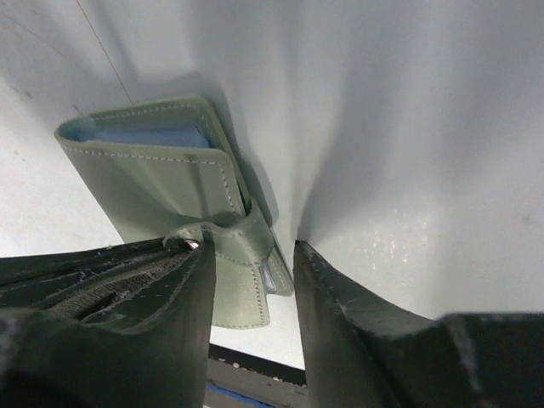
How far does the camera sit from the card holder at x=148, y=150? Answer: 0.123 m
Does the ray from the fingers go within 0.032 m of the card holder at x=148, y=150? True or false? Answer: false
